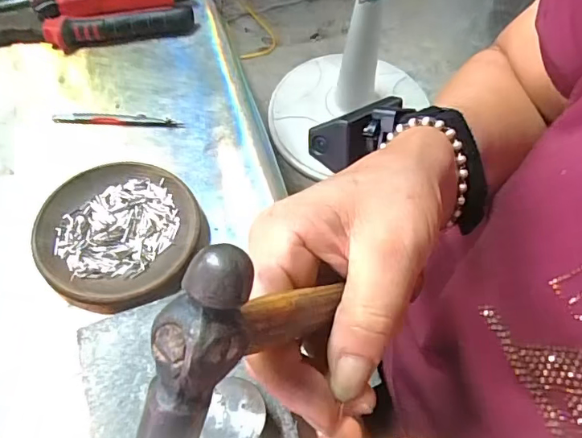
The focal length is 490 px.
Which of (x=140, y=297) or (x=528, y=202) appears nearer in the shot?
(x=528, y=202)

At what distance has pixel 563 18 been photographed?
252mm

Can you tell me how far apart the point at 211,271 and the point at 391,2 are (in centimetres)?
125.1

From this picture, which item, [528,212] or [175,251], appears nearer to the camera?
[528,212]

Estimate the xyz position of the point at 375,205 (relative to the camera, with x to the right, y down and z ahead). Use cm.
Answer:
(3.3, -0.5, 19.0)

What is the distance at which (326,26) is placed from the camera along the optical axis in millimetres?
1300

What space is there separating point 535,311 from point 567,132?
0.08 meters

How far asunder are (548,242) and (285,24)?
120.9cm

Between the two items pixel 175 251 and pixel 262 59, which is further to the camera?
pixel 262 59

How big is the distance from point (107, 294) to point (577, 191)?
279mm

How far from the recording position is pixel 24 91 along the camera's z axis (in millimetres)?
428

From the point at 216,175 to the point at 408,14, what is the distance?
1.01m

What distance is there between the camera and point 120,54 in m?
0.46

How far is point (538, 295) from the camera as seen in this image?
227 mm

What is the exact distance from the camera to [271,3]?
4.377 ft

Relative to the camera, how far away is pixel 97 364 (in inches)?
10.20

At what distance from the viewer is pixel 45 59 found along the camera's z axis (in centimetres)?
45.2

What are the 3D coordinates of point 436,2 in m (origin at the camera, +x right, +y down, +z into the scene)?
(0.351, -0.524, 1.183)

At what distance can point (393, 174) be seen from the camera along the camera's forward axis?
20.0cm

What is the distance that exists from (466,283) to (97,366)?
207 mm

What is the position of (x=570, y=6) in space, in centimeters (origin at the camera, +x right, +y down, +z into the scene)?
(14.1, -10.7, 24.7)

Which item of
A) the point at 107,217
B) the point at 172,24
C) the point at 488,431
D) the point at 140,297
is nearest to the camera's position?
the point at 488,431

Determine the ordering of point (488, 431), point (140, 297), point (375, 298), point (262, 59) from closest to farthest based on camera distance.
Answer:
point (375, 298), point (488, 431), point (140, 297), point (262, 59)
